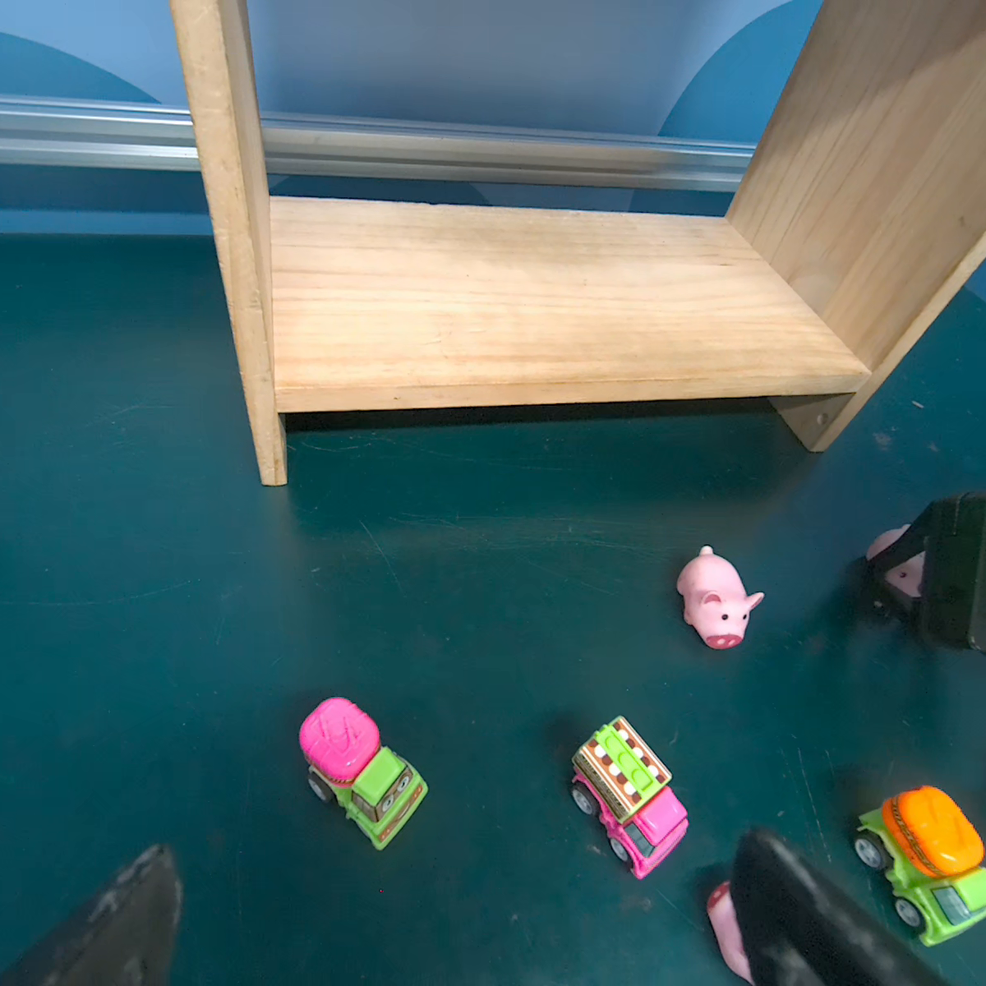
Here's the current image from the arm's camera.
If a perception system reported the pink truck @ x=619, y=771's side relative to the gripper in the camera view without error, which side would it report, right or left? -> right
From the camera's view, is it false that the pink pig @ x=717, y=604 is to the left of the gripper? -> yes
